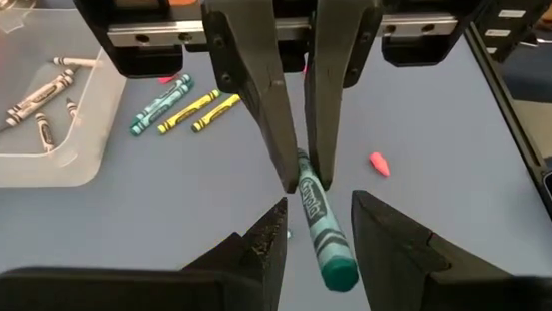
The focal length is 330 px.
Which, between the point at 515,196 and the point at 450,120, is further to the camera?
the point at 450,120

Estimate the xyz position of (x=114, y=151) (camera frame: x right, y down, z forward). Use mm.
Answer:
(-162, -4, 327)

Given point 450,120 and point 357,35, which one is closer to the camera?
point 357,35

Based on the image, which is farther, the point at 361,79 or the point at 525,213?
the point at 361,79

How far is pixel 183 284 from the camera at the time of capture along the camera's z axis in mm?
34

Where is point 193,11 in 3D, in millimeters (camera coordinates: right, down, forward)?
(-40, -70, 155)

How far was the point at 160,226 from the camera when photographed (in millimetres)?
288

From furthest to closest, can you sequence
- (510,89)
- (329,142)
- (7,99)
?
(510,89) > (7,99) > (329,142)

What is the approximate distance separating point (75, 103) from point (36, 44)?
9.1 centimetres

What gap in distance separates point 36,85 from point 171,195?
8.62 inches

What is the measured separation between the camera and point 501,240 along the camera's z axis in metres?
0.289

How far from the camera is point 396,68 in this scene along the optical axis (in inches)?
15.76

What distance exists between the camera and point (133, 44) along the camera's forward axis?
15.4 centimetres

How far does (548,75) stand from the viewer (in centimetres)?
86.3

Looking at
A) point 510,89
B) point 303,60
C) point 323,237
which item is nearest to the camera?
point 323,237

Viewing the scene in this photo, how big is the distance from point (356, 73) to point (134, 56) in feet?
0.382

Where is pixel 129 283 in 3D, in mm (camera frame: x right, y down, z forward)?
(-15, 13, 34)

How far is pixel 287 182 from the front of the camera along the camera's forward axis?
124 millimetres

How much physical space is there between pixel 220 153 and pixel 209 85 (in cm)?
9.5

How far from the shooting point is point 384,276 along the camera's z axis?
0.077 metres

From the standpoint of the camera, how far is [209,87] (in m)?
0.375

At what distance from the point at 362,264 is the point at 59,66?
427 mm

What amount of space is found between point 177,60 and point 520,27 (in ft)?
2.272
